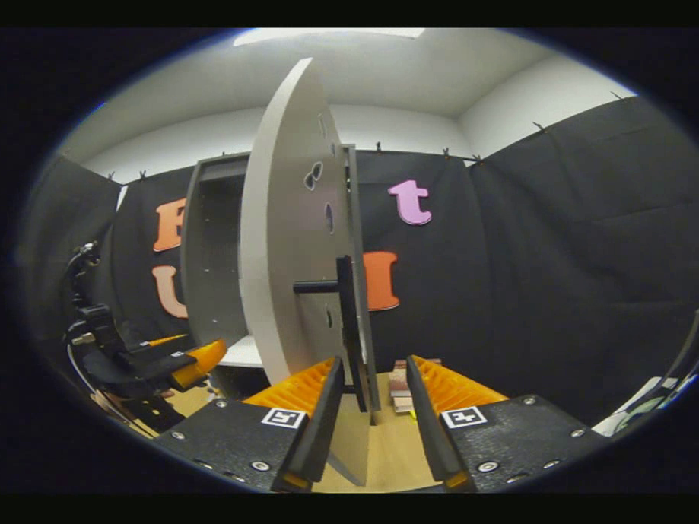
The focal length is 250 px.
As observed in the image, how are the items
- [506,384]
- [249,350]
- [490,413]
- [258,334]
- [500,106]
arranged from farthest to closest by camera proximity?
1. [500,106]
2. [506,384]
3. [249,350]
4. [258,334]
5. [490,413]

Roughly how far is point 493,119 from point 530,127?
0.45 m

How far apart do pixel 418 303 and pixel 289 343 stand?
1029 millimetres

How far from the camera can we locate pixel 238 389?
2.101 ft

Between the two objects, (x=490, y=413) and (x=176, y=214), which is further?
(x=176, y=214)

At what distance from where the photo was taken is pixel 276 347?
115 mm

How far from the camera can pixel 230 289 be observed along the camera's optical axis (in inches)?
28.78

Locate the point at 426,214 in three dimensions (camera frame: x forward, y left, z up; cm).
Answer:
(114.9, -38.0, 27.4)

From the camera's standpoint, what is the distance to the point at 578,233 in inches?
25.90

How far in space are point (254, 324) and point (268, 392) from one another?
40 mm

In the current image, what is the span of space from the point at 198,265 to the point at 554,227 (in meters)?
1.30

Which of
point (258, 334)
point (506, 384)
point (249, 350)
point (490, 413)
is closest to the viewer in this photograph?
point (490, 413)

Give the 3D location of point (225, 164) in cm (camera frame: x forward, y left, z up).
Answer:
(56.8, 35.4, 30.7)

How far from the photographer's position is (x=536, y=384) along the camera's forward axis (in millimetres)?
752

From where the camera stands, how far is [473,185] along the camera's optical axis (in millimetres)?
1242

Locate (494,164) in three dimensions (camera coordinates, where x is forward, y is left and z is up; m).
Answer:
(1.079, -0.793, 0.629)

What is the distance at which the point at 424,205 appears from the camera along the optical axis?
1.16 m

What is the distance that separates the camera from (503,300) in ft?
3.41

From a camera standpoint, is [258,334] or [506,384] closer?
[258,334]

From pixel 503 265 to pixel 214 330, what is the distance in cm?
125.9

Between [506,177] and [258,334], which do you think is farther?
[506,177]

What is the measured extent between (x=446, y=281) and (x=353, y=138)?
4.965 ft

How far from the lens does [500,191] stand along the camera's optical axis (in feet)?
3.46
